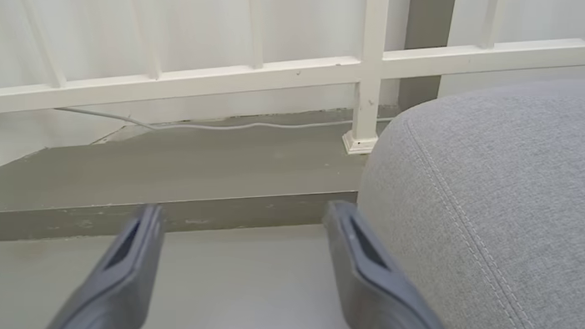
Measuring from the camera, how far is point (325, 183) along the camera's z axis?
29.97 inches

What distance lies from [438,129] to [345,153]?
43.8 centimetres

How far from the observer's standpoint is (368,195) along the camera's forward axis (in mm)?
472

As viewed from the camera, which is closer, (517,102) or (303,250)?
(517,102)

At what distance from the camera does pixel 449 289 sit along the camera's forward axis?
0.297m

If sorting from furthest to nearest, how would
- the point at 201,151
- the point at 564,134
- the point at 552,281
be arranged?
the point at 201,151 → the point at 564,134 → the point at 552,281

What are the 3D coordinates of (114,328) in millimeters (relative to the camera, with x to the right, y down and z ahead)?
(-34, 32, 74)

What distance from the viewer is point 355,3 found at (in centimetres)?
93.1

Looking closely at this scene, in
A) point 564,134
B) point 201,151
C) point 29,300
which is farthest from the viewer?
point 201,151

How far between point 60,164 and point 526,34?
0.984 m

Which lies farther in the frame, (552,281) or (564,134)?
(564,134)

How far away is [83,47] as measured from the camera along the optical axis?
2.990 feet

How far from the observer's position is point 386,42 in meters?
1.009

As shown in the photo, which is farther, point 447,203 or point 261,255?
point 261,255

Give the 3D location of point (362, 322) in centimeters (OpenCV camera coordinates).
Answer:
(1.4, 3.2, 8.5)

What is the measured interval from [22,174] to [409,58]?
820 mm

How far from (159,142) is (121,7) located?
1.024 ft

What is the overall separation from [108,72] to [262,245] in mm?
586

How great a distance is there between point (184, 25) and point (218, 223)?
46.8 centimetres

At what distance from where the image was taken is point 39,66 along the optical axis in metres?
0.846

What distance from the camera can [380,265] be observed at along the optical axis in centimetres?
8.9

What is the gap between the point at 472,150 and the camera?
36.9 cm

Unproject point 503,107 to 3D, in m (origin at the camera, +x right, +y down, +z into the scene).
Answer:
(0.194, -0.053, 0.413)
